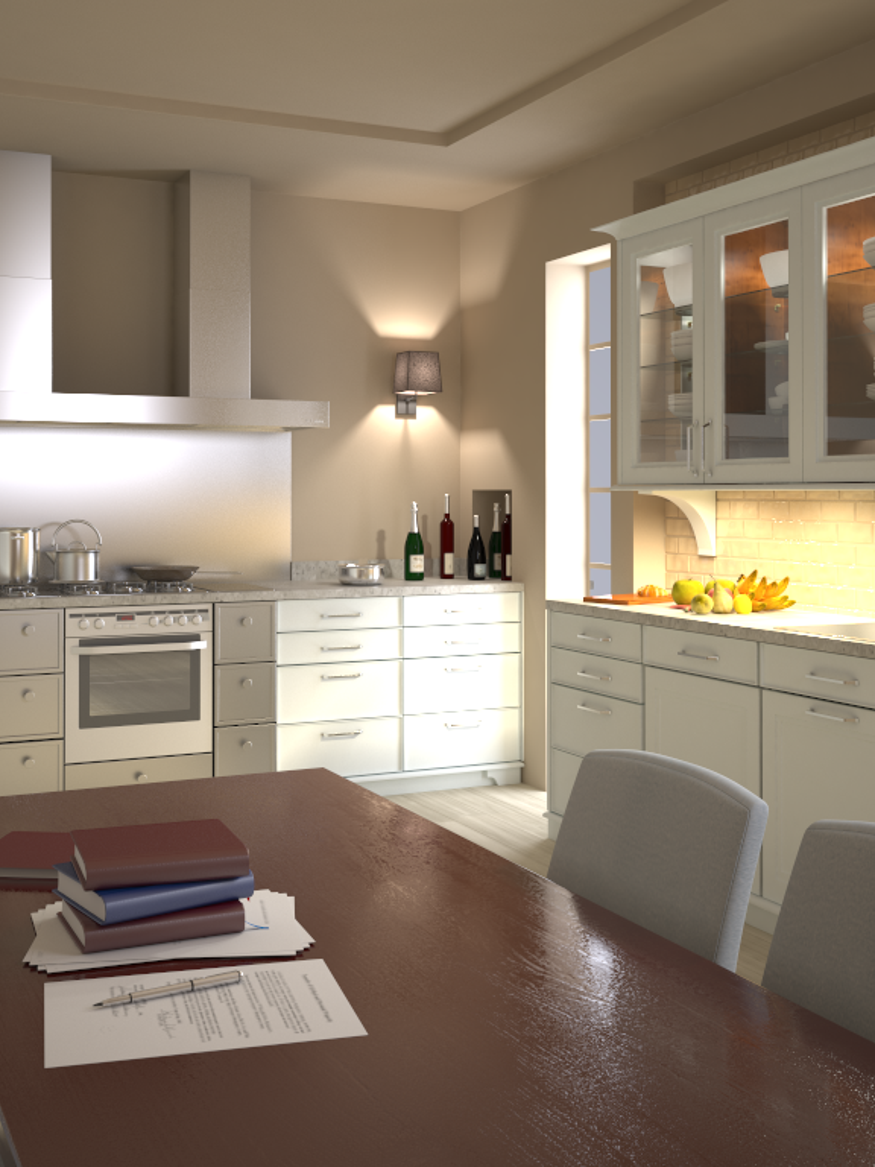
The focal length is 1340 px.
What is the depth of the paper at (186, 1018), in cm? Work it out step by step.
Edge pixels: (43, 1026), (346, 997)
True size ≈ 29.7 cm
Size in the image = √((346 − 43)² + (1026 − 997)²) = 304 px
Depth = focal length × true size / size in the image = 1340 × 29.7 / 304 = 130.9 cm
